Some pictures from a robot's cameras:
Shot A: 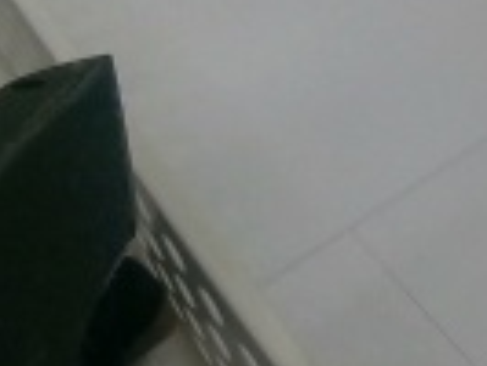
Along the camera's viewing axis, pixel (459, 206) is 24.8cm out.
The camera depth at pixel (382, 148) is 26.5cm.
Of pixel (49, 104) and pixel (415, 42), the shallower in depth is pixel (49, 104).
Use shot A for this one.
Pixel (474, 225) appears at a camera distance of 24.3cm.
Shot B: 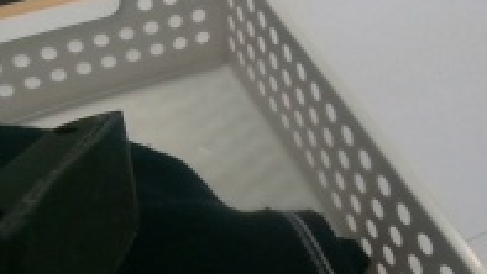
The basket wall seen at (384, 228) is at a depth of 21.8cm.
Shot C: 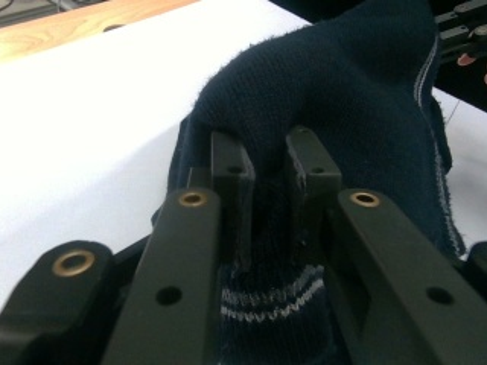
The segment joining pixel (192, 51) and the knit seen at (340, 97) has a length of 33.2cm.
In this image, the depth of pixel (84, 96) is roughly 31.8cm.
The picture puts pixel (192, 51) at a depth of 41.1cm.
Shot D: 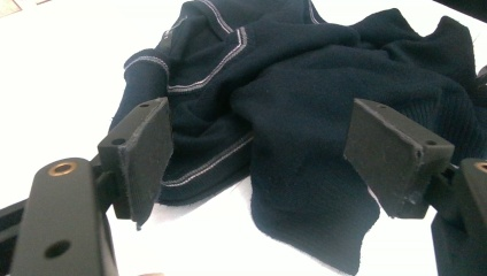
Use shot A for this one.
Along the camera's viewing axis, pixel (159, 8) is 31.7cm out.
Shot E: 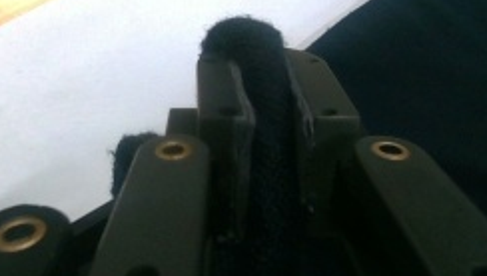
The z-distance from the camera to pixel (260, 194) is 9.4cm.
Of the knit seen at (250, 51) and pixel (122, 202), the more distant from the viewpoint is the knit seen at (250, 51).
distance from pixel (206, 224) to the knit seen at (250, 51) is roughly 5.6cm
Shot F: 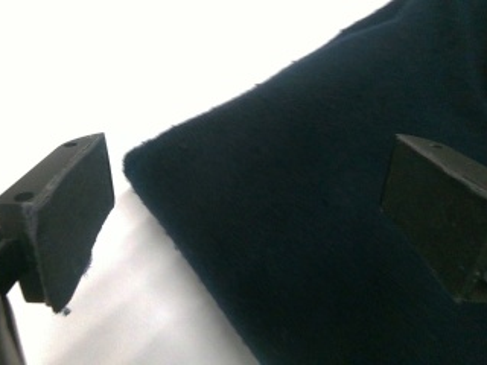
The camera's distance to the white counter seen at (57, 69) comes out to 16.2cm.
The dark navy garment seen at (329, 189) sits 14.8cm from the camera.
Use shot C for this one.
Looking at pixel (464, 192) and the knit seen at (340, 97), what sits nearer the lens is the knit seen at (340, 97).
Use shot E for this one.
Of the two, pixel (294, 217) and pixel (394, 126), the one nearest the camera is pixel (294, 217).
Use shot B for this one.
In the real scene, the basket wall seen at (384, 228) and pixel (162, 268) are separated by 10.1cm, point to point.
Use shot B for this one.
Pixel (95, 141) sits 9.0cm from the camera.
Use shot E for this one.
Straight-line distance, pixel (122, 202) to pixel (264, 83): 4.9cm.
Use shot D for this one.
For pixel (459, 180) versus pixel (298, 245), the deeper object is pixel (298, 245).
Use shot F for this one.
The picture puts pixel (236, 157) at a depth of 14.5cm.
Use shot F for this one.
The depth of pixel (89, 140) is 9.2cm.
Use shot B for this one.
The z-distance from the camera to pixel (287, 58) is 26.8cm.
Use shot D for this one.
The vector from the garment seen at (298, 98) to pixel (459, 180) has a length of 13.7cm.
